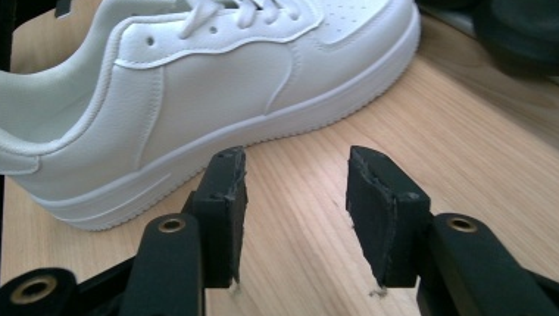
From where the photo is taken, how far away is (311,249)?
17.4cm

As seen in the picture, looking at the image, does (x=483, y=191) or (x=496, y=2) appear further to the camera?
(x=496, y=2)

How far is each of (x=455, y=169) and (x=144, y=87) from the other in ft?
0.564

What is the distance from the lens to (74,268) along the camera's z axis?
0.643ft

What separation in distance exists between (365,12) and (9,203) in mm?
289

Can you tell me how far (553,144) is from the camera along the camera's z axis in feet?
0.591

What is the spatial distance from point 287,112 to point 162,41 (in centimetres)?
8.3

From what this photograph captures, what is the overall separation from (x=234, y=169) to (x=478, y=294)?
59 mm

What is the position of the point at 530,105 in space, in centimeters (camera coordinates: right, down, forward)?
(15.3, -3.2, 19.7)

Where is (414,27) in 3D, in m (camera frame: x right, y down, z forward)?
(0.088, -0.086, 0.210)

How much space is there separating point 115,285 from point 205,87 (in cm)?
12.1

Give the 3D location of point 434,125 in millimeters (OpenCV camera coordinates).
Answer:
(97, -20, 202)

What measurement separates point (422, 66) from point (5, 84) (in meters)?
0.265

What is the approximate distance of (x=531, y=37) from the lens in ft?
0.592

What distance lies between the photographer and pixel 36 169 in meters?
0.154

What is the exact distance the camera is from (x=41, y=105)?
0.194m

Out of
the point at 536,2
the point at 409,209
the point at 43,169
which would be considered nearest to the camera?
the point at 409,209

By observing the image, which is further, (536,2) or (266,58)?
(536,2)

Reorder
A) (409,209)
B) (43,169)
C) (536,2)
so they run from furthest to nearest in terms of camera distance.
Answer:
(536,2), (43,169), (409,209)

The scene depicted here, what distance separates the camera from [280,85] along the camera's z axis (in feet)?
0.600

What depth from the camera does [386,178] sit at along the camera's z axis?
0.081 metres

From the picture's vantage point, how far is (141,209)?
20.5cm
